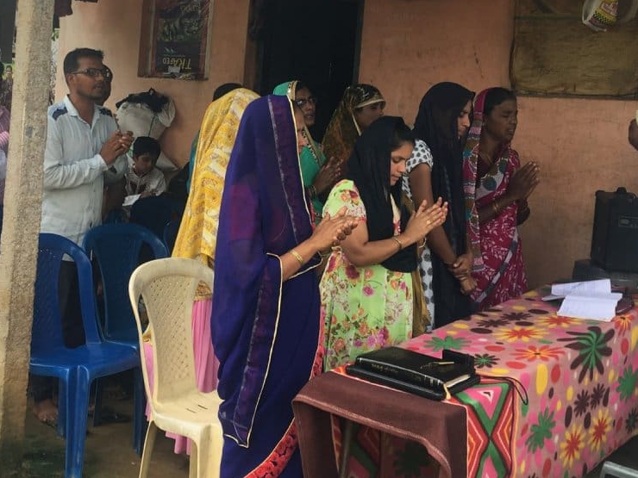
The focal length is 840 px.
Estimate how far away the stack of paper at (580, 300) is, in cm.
371.9
